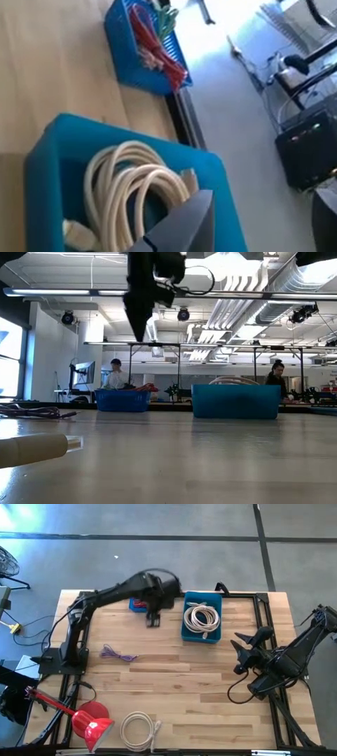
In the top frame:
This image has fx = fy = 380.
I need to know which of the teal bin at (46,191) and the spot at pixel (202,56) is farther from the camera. spot at pixel (202,56)
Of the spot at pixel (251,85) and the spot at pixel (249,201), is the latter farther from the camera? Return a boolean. False
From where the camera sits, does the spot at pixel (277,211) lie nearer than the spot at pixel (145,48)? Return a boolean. False
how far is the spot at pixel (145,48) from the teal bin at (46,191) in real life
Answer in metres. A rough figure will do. 0.3
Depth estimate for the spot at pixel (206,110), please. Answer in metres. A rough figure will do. 2.5
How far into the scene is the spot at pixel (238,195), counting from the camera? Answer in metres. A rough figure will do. 2.3
